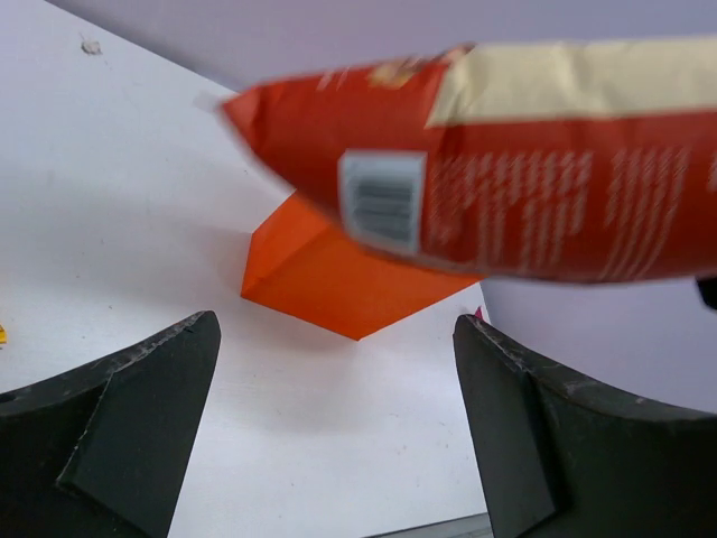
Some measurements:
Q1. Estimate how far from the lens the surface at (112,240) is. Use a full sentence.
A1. The camera is separated from the surface at (112,240) by 0.521 m.

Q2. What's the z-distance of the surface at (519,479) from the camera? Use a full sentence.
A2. The camera's distance to the surface at (519,479) comes out to 0.092 m.

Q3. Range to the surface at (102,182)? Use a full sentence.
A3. Measured from the camera, the surface at (102,182) is 0.543 m away.

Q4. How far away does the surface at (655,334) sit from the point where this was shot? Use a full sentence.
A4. The camera's distance to the surface at (655,334) comes out to 0.777 m.

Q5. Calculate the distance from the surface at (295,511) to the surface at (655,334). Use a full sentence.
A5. distance from the surface at (295,511) to the surface at (655,334) is roughly 0.686 m

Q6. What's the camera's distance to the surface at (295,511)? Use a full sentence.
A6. Measured from the camera, the surface at (295,511) is 0.521 m away.

